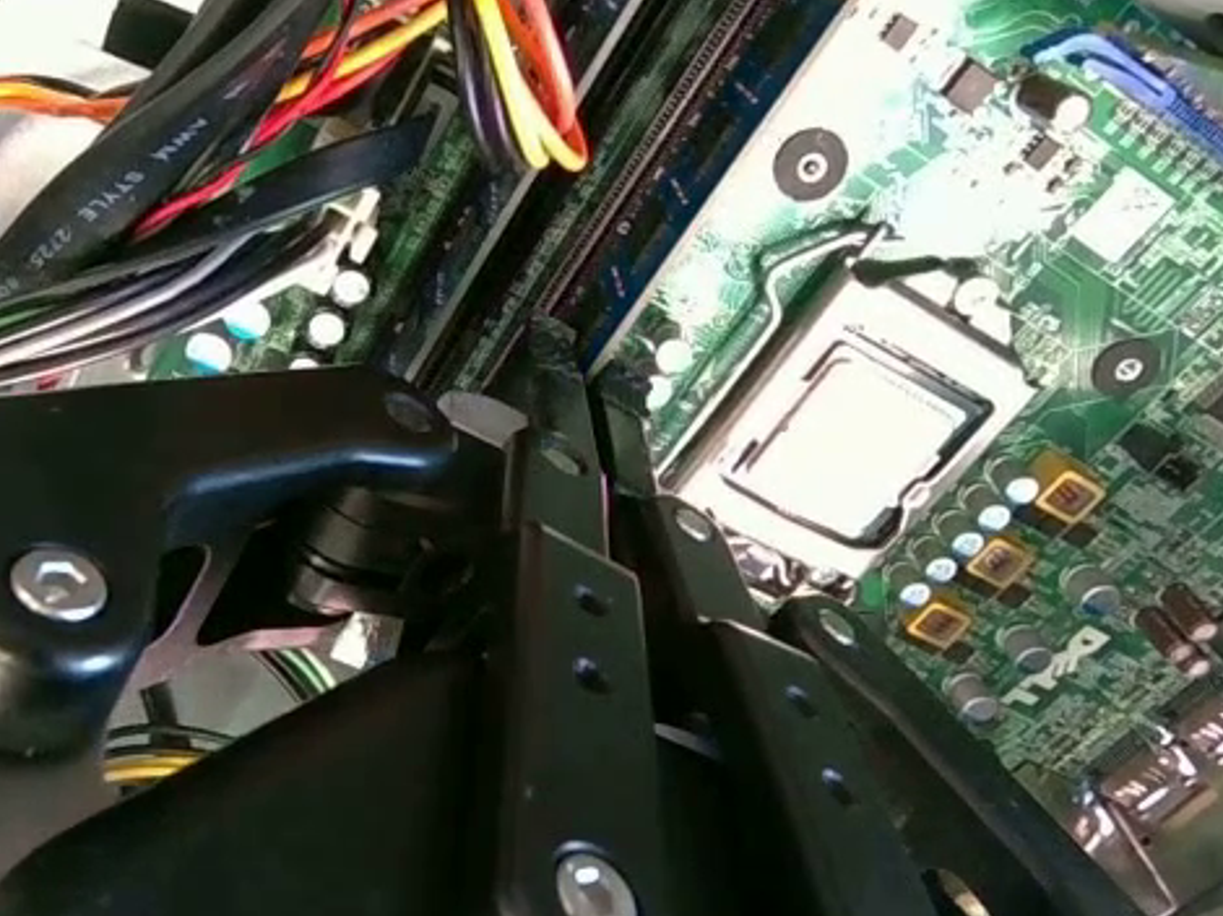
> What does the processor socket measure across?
5.4 centimeters
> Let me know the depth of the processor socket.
18.7 centimeters
